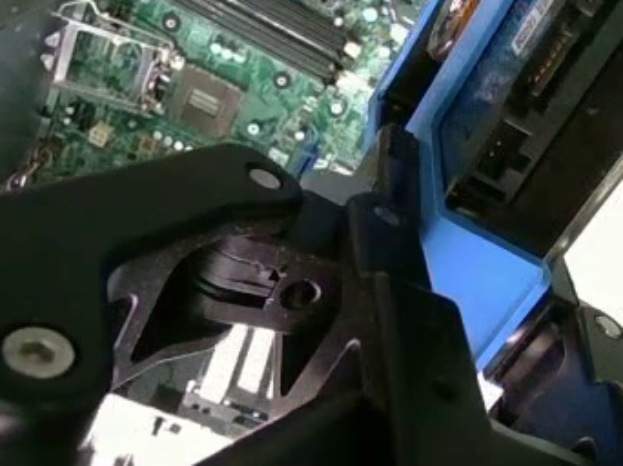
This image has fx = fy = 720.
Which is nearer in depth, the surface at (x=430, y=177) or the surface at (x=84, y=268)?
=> The surface at (x=84, y=268) is closest.
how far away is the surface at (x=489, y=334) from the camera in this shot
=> It's about 13.5 cm away.
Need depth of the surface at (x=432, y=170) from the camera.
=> Its depth is about 14.3 cm.
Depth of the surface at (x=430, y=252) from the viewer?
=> It's about 13.3 cm away.
